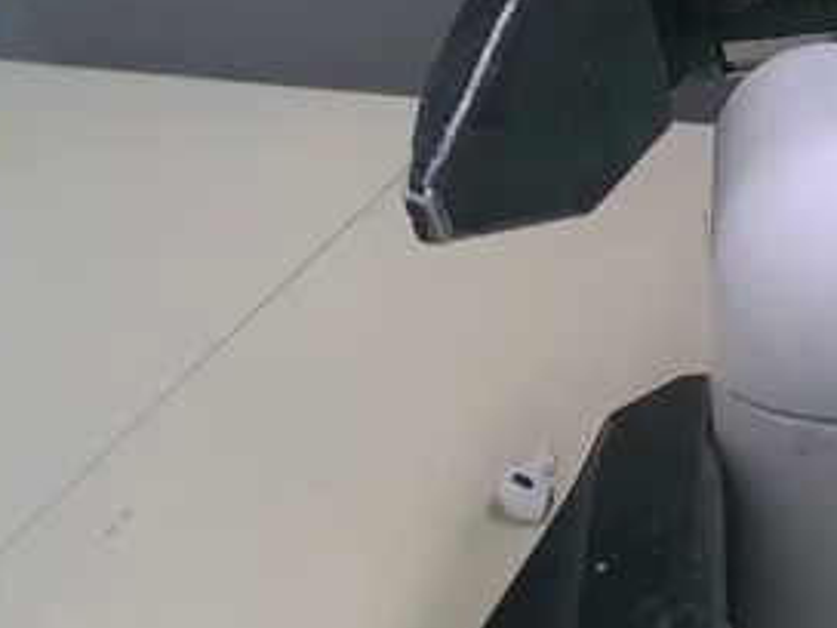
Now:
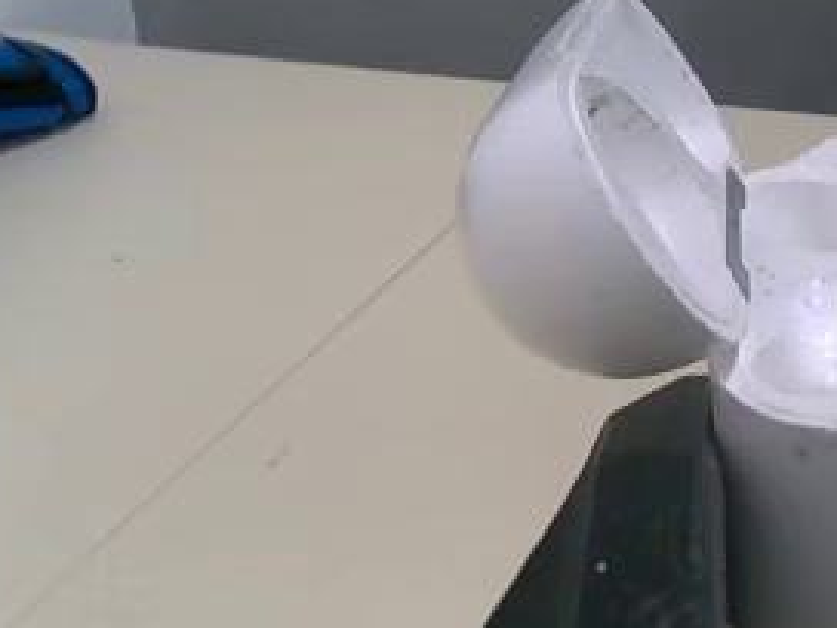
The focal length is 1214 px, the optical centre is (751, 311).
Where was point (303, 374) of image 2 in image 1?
[153, 424]
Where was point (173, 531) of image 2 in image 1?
[6, 608]
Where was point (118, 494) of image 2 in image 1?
out of view
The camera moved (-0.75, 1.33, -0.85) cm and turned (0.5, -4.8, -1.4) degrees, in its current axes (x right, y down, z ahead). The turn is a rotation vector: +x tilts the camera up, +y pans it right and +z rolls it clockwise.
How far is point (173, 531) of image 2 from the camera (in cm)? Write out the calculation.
Match in image 1: (6, 608)
Lens distortion: too large to triangulate
Estimated depth ~ 30.4 cm
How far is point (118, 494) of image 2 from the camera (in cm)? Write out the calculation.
Match in image 1: out of view, so can't triangulate
Estimated depth ~ 31.5 cm
